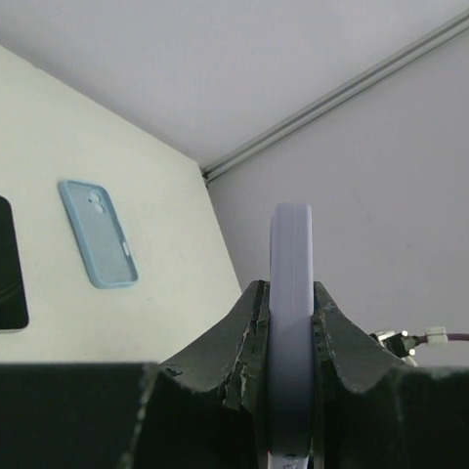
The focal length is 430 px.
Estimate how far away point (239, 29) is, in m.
0.722
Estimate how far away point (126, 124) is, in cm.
78.4
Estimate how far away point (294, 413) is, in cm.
9.8
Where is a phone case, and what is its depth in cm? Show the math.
Location: (90, 209)
Edge pixels: (81, 180), (117, 286)
Size in the image = √((117 − 81)² + (286 − 180)²) = 112 px
Physical size ≈ 15.8 cm
Depth = focal length × physical size / size in the image = 430 × 15.8 / 112 = 60.7 cm
